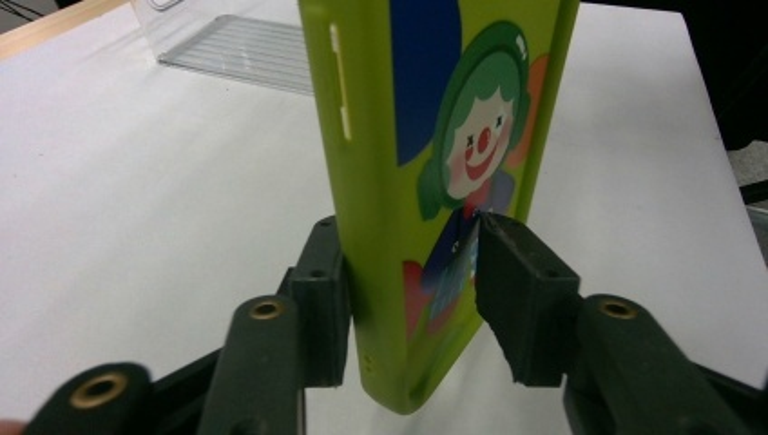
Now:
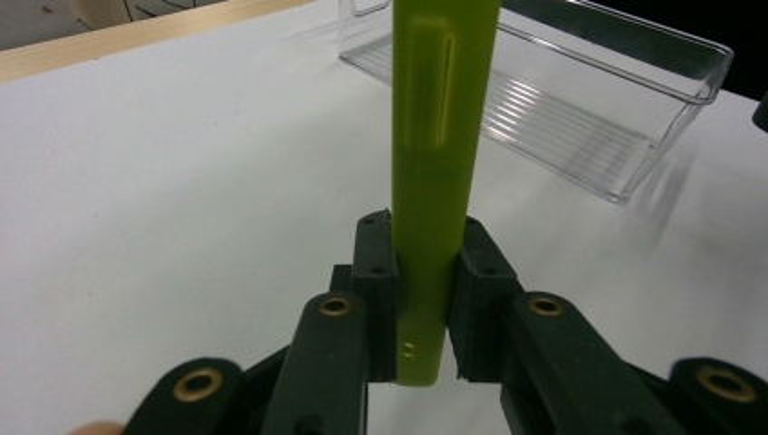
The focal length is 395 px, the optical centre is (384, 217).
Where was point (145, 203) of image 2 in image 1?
out of view
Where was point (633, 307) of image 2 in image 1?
hidden
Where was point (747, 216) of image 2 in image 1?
[589, 108]
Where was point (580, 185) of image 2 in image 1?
hidden
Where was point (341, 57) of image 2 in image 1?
[160, 61]
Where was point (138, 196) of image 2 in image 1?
out of view
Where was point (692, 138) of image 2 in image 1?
hidden
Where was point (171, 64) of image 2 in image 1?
out of view
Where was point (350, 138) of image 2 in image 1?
[188, 145]
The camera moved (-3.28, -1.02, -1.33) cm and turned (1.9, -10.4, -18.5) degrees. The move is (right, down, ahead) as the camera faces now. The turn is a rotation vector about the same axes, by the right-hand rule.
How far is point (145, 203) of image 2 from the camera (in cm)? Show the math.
In image 1: out of view, so can't triangulate
Depth ≈ 20.9 cm
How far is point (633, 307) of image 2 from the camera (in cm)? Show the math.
In image 1: hidden, so can't triangulate
Depth ≈ 20.2 cm
